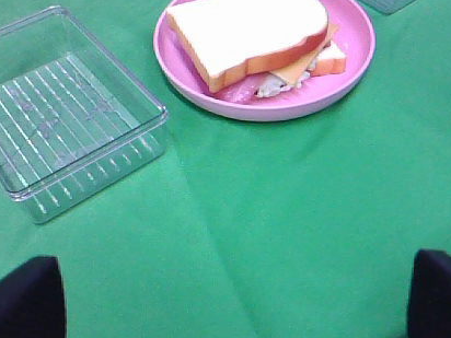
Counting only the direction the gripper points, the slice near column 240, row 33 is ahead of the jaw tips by 0.393 m.
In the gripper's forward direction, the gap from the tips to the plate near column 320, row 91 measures 0.385 m.
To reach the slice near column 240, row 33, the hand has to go right.
